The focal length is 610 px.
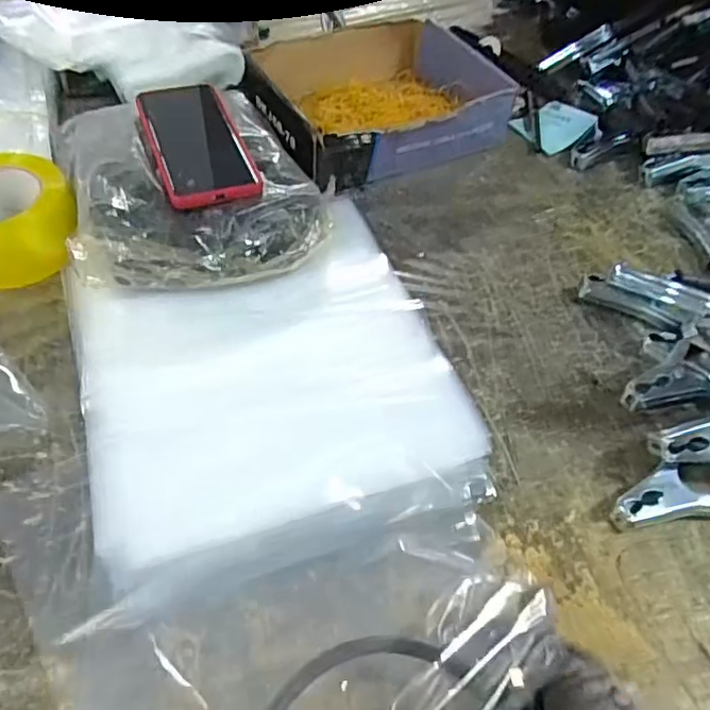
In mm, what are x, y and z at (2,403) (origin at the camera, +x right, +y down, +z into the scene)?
(-258, 35, 437)

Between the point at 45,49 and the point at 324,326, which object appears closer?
the point at 324,326

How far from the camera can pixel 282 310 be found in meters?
0.53

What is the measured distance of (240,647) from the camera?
1.178ft

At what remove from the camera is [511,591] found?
0.34 m

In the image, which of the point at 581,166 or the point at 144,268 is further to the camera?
the point at 581,166

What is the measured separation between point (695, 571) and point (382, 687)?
230mm

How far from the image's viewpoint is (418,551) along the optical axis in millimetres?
376

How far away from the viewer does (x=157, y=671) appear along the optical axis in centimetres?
34.2

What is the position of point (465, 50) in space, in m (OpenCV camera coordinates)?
(0.125, -0.346, 0.714)

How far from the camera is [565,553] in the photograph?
1.359 ft

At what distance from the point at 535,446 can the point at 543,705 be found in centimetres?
19.9

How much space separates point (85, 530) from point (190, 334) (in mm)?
179

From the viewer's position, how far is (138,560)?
1.251 feet

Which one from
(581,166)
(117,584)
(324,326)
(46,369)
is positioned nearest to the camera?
(117,584)

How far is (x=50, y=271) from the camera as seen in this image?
1.728 ft

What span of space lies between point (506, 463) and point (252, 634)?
0.21 meters

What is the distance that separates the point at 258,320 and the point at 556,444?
0.861 feet

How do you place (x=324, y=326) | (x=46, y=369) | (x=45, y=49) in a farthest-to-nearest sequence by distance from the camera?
(x=45, y=49), (x=324, y=326), (x=46, y=369)

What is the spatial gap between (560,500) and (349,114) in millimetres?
476

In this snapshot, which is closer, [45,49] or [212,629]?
[212,629]

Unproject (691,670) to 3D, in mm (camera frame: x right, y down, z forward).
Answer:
(206, 193, 374)

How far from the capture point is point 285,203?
52.7 centimetres
